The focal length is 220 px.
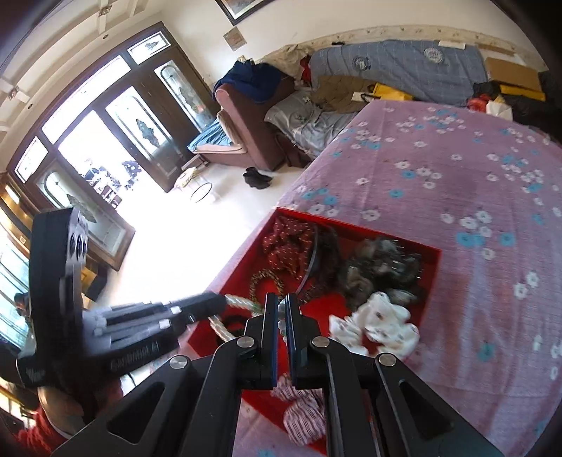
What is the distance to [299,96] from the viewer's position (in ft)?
4.879

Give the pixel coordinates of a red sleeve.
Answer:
(35, 436)

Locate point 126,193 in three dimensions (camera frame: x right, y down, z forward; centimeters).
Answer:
(-239.8, -77.5, 274.4)

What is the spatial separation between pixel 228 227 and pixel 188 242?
1.561ft

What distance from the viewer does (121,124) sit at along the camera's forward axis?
2.176m

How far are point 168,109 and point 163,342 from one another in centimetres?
364.3

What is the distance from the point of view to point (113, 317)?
131 millimetres

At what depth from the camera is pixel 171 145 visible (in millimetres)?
2875

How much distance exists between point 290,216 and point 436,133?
14.79 inches

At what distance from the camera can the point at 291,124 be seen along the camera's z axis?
140.6cm

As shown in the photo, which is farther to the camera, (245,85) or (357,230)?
(245,85)

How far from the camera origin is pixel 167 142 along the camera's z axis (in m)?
2.815

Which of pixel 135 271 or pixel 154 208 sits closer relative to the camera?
pixel 135 271

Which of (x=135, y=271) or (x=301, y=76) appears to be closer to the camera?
(x=301, y=76)

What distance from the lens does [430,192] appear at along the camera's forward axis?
26.4 cm

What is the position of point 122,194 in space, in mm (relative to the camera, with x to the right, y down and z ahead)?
(-2427, -744, 2687)

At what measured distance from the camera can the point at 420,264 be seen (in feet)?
0.592

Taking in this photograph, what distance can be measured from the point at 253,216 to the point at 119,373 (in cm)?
166.4
